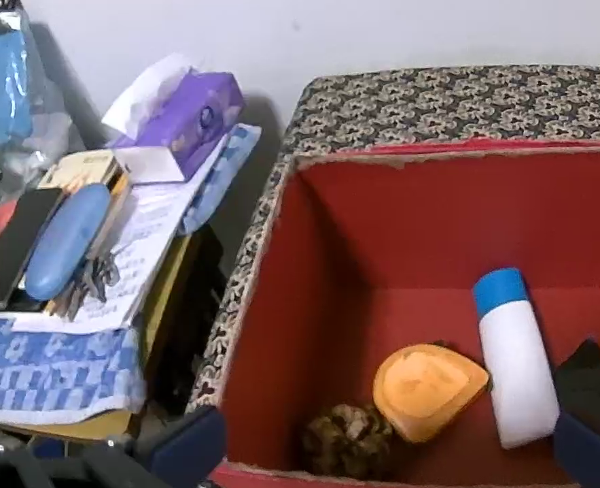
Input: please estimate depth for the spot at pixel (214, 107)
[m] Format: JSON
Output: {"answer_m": 0.582}
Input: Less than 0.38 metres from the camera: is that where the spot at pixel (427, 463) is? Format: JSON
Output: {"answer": true}
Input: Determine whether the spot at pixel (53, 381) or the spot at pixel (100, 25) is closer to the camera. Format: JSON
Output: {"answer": "spot at pixel (53, 381)"}
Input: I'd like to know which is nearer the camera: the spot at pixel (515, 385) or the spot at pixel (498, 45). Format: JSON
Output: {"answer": "spot at pixel (515, 385)"}
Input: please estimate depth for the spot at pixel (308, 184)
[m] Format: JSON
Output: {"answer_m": 0.305}
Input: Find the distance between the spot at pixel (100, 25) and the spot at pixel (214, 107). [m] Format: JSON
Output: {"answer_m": 0.251}
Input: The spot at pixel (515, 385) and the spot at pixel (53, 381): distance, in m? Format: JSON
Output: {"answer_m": 0.397}
